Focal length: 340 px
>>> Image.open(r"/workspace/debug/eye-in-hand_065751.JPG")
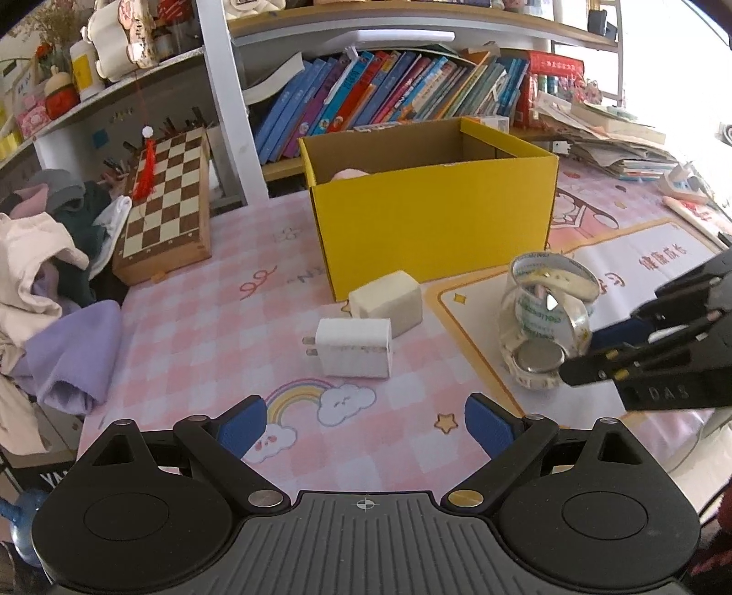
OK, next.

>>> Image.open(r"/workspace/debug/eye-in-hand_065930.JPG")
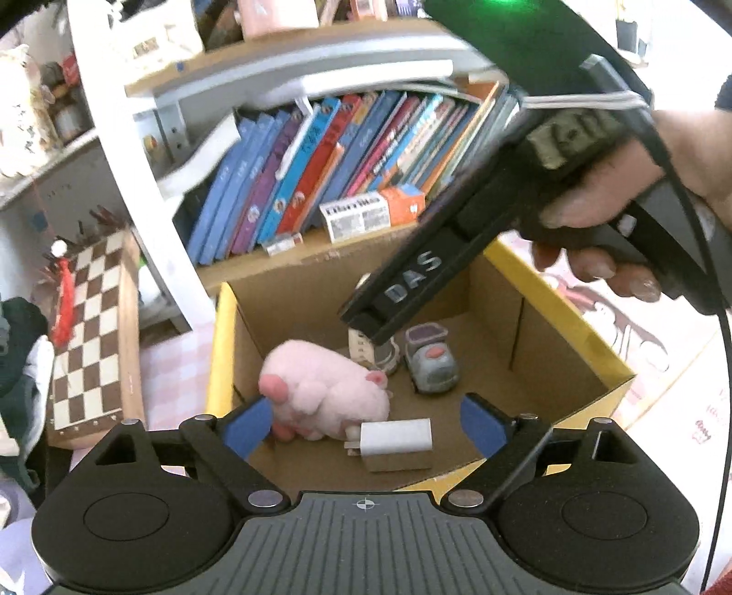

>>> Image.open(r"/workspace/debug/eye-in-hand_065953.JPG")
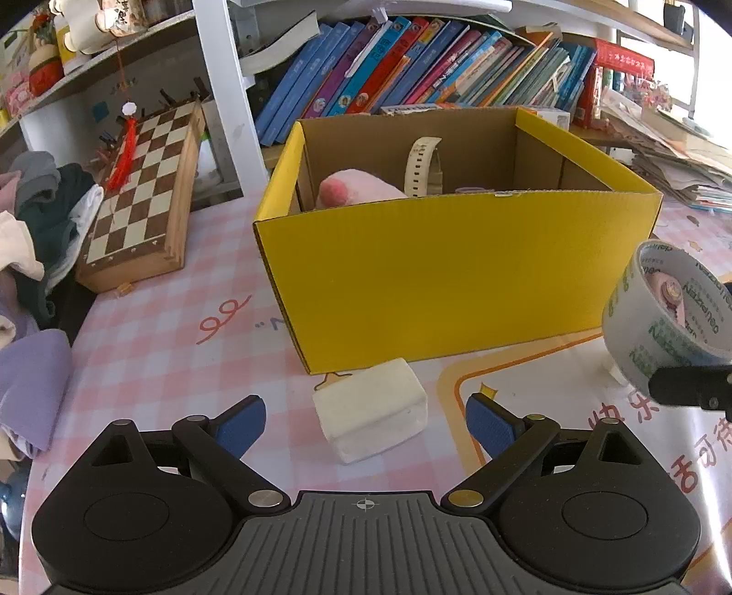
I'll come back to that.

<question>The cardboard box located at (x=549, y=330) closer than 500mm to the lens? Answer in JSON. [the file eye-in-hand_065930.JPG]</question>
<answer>{"value": true}</answer>
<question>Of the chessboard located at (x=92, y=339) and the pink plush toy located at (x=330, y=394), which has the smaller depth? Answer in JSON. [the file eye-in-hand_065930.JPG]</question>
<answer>{"value": "pink plush toy"}</answer>
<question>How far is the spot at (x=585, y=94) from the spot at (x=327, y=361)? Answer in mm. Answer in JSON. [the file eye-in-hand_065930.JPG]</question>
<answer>{"value_mm": 239}</answer>
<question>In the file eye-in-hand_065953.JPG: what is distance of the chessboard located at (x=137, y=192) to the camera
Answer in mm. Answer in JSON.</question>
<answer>{"value_mm": 325}</answer>
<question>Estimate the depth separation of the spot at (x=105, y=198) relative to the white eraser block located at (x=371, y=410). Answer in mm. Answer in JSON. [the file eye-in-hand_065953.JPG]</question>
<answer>{"value_mm": 167}</answer>
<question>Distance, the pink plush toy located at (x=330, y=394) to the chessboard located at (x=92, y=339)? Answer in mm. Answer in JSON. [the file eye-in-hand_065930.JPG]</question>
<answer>{"value_mm": 300}</answer>
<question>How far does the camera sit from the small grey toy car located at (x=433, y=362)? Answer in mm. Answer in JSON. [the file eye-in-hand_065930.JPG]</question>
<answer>{"value_mm": 279}</answer>
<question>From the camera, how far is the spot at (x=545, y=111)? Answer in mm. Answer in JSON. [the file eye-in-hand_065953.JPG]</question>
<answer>{"value_mm": 444}</answer>
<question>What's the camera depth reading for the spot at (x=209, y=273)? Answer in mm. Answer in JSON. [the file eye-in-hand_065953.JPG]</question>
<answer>{"value_mm": 323}</answer>
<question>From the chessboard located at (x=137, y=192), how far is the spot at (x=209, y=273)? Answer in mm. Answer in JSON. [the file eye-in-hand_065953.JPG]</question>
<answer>{"value_mm": 155}</answer>
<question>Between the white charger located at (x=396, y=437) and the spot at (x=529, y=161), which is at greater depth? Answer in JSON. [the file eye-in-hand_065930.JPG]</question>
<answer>{"value": "white charger located at (x=396, y=437)"}</answer>
